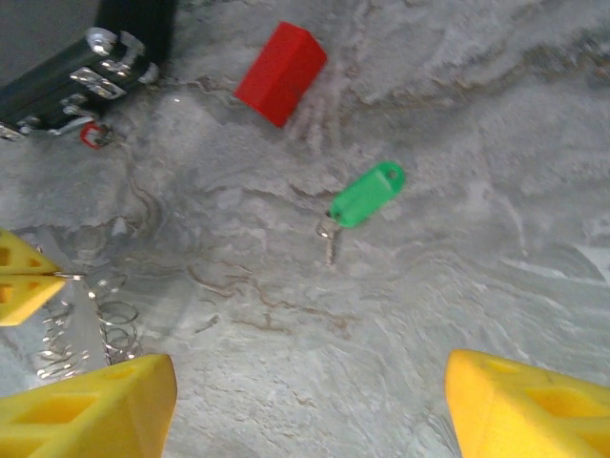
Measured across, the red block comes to 3.8 centimetres.
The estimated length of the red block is 6.0 centimetres.
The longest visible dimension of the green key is 4.9 centimetres.
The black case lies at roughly 36.5 centimetres from the camera.
